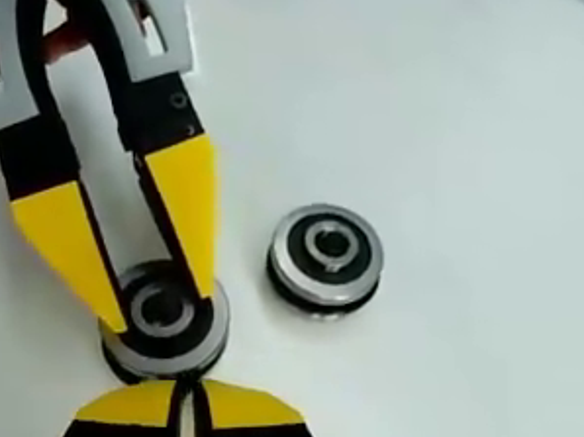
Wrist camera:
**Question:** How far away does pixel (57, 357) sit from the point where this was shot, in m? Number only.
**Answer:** 0.121

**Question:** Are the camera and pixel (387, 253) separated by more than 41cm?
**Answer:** No.

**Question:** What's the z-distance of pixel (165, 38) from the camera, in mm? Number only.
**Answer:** 118

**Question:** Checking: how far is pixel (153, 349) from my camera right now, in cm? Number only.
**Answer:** 11.5

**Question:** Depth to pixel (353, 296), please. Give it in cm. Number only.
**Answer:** 14.0

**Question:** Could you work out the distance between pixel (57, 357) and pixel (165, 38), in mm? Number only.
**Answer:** 115

